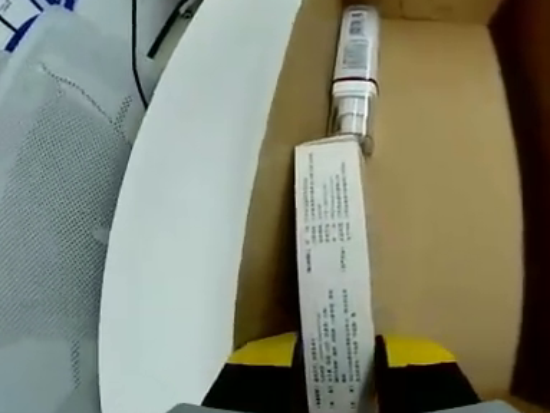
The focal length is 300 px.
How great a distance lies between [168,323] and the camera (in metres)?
0.21

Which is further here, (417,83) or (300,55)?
(417,83)

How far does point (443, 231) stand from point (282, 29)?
0.23 m

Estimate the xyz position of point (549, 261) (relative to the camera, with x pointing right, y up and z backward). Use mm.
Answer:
(151, -33, -116)

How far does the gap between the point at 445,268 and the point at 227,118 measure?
19.6cm

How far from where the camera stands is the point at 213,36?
0.29 m

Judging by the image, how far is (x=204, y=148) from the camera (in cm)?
23.9

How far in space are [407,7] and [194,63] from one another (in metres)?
0.21

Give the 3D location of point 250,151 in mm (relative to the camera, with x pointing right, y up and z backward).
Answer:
(-19, 40, -221)

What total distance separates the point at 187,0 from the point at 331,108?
198.5cm

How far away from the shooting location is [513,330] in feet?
0.40

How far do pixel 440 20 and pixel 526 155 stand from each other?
137 millimetres

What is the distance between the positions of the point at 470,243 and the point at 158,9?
2.03 meters

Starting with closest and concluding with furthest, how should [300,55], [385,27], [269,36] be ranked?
[300,55] → [385,27] → [269,36]

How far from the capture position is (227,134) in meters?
0.23

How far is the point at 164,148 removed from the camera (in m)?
0.26

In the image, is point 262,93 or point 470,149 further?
point 262,93

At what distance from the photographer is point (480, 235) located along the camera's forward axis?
144 millimetres

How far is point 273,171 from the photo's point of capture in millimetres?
118

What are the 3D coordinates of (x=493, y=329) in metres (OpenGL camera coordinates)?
(0.118, -0.072, -0.127)

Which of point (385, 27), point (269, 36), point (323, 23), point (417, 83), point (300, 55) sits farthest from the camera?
point (269, 36)

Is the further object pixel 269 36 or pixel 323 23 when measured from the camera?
pixel 269 36

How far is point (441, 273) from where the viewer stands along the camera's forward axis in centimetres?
14.8
